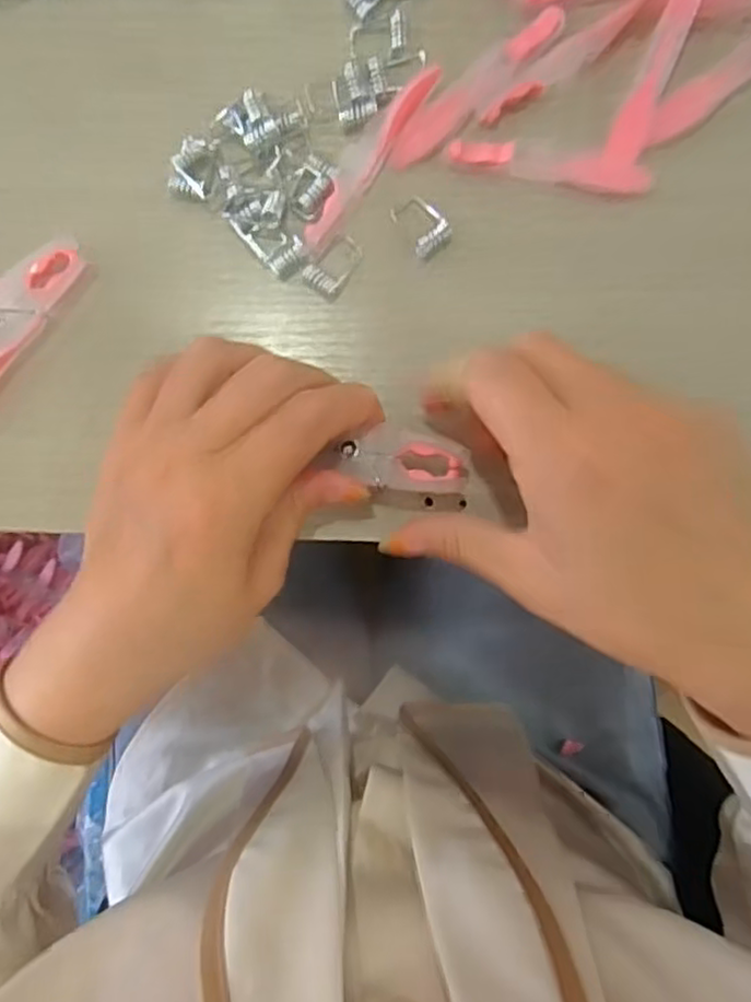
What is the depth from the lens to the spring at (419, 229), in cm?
28.1
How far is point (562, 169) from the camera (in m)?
0.273
